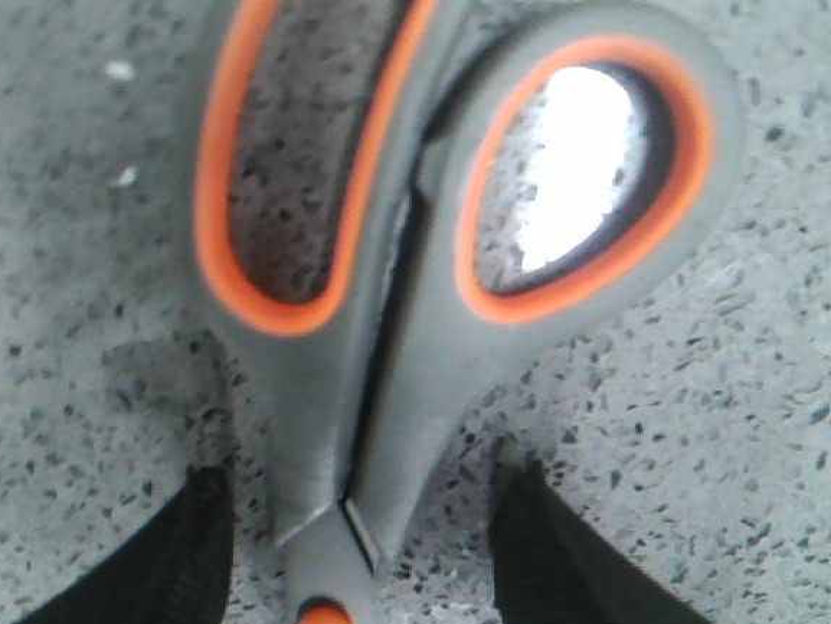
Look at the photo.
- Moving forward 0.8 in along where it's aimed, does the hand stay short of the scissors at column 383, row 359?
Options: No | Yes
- No
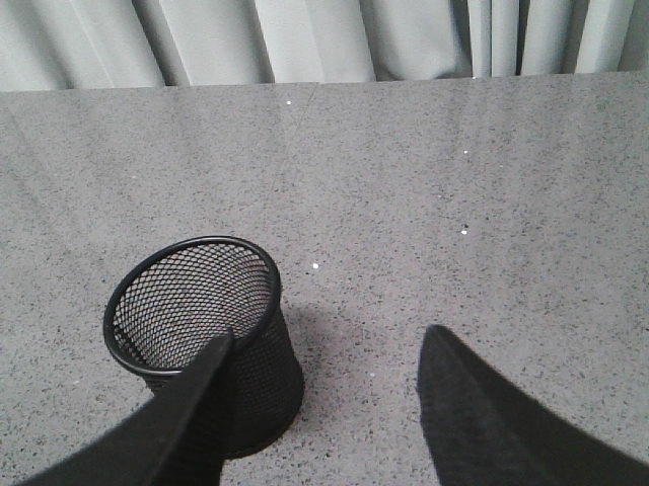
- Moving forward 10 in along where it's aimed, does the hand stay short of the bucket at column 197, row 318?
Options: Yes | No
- No
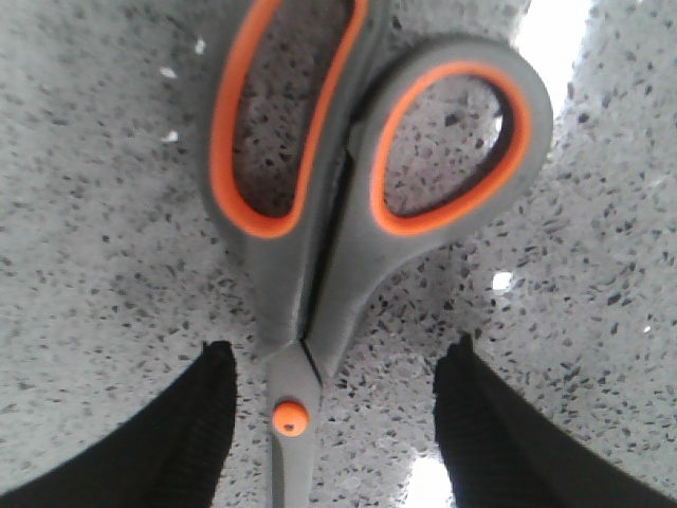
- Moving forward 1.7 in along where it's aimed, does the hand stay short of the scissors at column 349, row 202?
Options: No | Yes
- No
